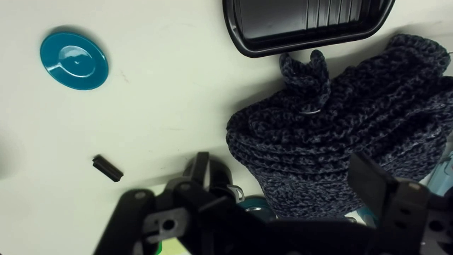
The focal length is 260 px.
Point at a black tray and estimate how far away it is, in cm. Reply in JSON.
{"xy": [271, 20], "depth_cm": 41.0}
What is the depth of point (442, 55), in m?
0.411
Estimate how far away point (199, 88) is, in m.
0.471
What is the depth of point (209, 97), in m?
0.483
